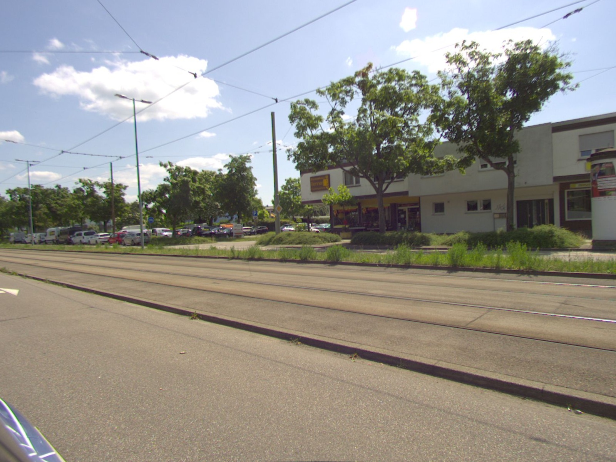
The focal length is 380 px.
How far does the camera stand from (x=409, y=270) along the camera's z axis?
35.4 feet

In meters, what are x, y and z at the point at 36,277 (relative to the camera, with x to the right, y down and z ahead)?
(-9.84, 1.64, 14.28)

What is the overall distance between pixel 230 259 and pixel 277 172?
51.1ft

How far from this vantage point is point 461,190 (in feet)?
90.3

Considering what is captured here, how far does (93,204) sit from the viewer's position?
184ft

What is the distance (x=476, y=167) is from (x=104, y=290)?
2463 centimetres

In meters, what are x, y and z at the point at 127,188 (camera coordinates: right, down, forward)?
(-27.84, -6.46, 60.27)

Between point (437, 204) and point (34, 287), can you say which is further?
point (437, 204)

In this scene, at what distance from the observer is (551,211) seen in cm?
2575

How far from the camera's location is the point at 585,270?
8.49m

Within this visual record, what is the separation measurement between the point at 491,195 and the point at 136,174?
25196 mm

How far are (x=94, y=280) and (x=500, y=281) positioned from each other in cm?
1156

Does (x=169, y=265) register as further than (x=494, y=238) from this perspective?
No

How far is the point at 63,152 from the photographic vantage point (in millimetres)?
19698

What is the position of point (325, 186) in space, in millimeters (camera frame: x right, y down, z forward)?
(1705, -4071, 36144)

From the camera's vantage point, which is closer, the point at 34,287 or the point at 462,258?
the point at 462,258

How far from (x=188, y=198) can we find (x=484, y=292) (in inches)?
1594

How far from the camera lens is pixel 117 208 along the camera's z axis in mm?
55822

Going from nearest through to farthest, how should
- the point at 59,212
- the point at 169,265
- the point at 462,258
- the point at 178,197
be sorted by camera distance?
the point at 462,258 → the point at 169,265 → the point at 178,197 → the point at 59,212

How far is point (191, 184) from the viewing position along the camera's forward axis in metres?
41.5

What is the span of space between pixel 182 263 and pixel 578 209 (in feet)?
93.3

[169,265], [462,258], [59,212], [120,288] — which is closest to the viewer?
[120,288]

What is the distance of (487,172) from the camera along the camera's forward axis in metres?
26.2
